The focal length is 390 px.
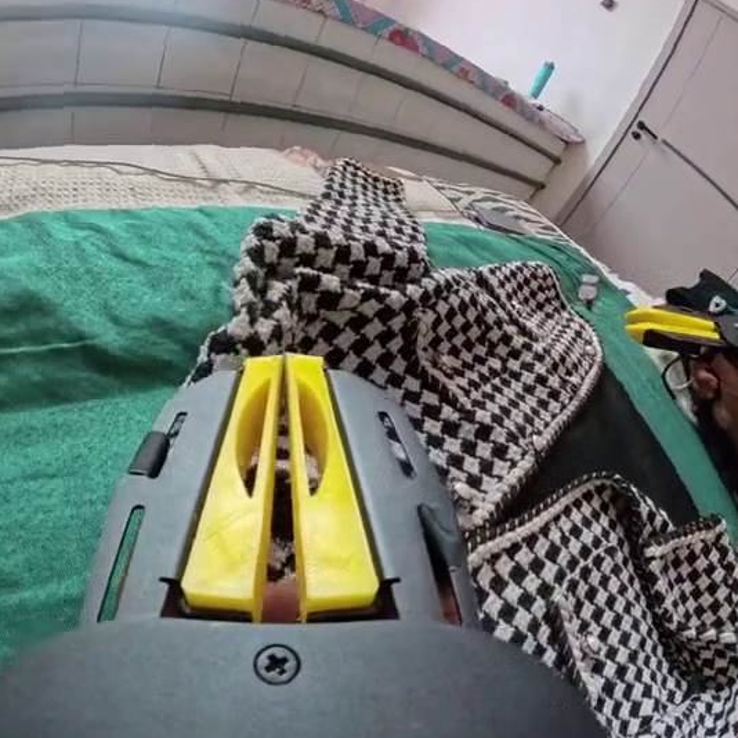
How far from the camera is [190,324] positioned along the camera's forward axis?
273 millimetres

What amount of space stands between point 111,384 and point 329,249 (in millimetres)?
190

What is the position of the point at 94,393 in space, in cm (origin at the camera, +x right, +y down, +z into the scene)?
(-17.8, 1.7, 21.4)

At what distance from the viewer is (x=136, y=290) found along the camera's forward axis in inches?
10.51

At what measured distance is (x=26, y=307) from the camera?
20.9 cm

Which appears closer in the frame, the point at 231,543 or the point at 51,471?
the point at 231,543

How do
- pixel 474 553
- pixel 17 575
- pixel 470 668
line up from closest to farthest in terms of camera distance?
pixel 470 668 → pixel 17 575 → pixel 474 553

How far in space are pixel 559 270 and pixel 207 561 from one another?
0.805 m

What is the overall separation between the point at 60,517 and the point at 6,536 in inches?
1.34

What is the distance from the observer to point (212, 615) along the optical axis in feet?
0.190

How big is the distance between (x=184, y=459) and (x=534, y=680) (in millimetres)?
80

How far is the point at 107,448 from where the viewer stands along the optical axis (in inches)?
7.75

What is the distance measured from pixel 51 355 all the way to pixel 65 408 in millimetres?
43

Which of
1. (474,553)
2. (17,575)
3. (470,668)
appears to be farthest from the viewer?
(474,553)

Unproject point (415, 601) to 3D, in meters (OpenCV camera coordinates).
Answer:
(0.010, 0.041, 0.063)

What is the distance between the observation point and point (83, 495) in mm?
172

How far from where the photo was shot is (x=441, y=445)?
0.993ft

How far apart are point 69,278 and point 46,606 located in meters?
0.236

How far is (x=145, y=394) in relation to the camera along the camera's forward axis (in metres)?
0.233

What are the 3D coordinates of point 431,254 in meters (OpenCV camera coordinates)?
(0.087, -0.150, 0.510)

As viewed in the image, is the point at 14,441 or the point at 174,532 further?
the point at 14,441

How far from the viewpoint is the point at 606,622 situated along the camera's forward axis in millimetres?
276
